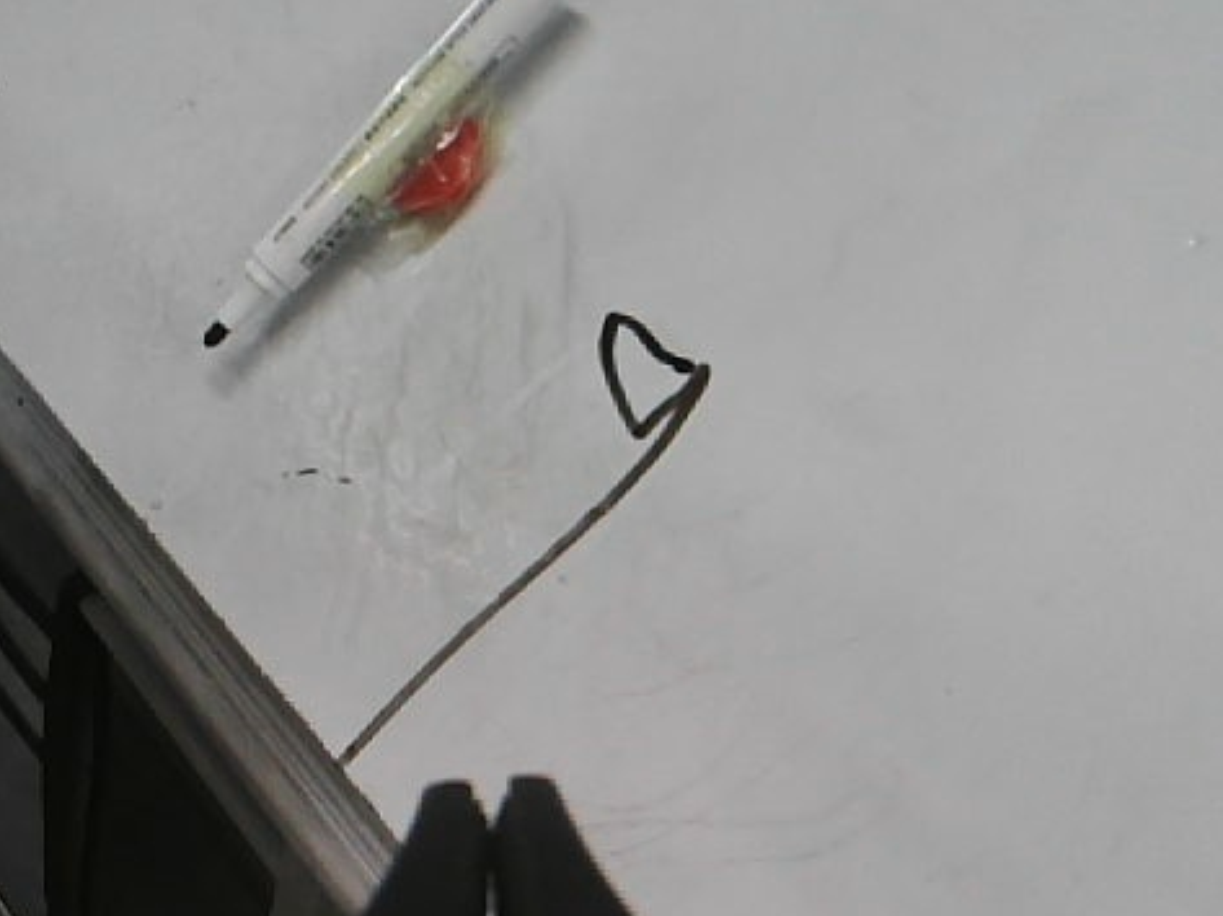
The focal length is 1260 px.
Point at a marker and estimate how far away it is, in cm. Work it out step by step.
Position in the image: (518, 1)
Opposite edges: (370, 117), (419, 160)
Size in the image = sqrt((419 - 370)**2 + (160 - 117)**2) = 65 px
Physical size ~ 1.7 cm
Distance from the camera = focal length * physical size / size in the image = 1260 * 1.7 / 65 = 33.0 cm
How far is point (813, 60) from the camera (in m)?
0.299
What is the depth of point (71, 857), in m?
0.606
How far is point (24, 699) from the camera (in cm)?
54.9
